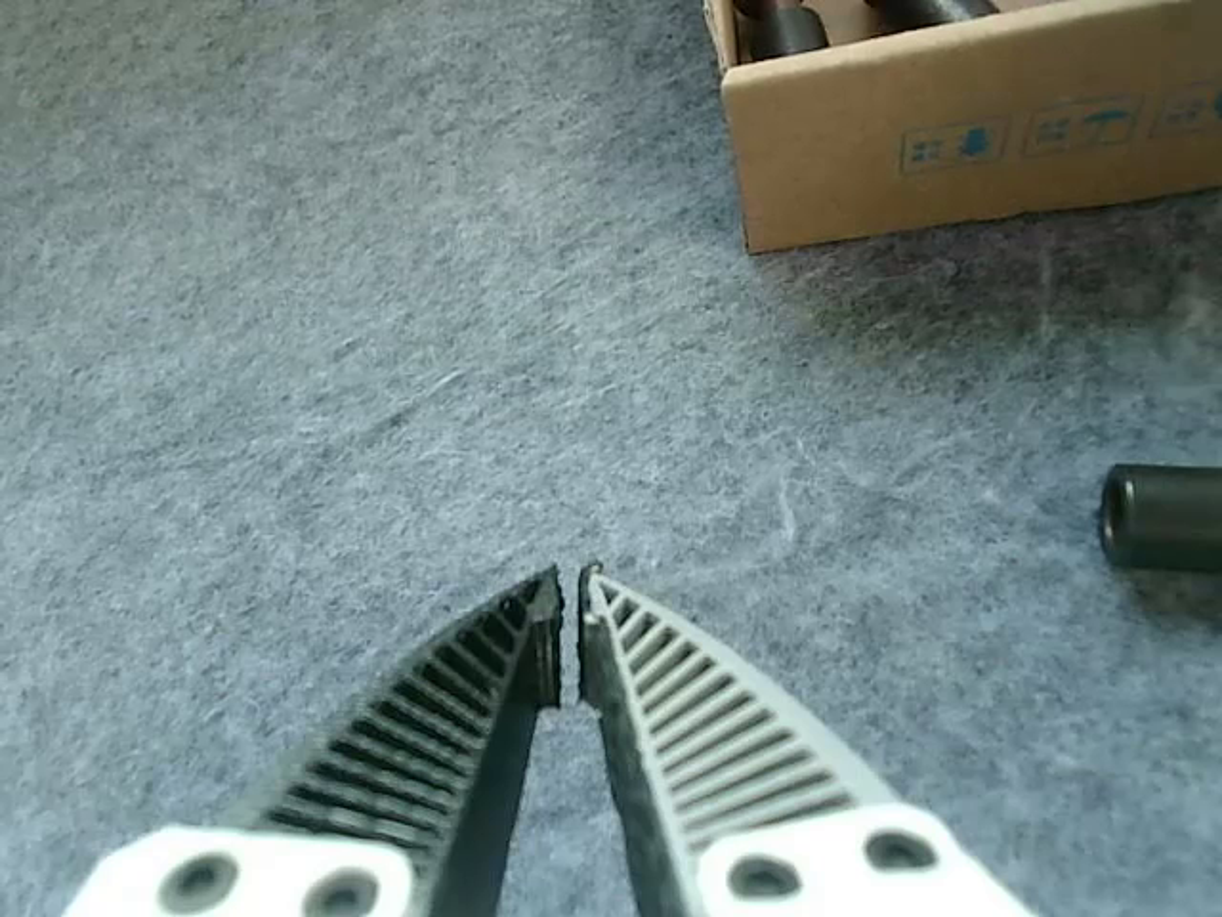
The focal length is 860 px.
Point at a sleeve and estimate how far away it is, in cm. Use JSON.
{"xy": [1163, 516], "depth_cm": 14.0}
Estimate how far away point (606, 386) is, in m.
0.194
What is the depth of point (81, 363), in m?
0.242
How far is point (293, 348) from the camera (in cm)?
22.4
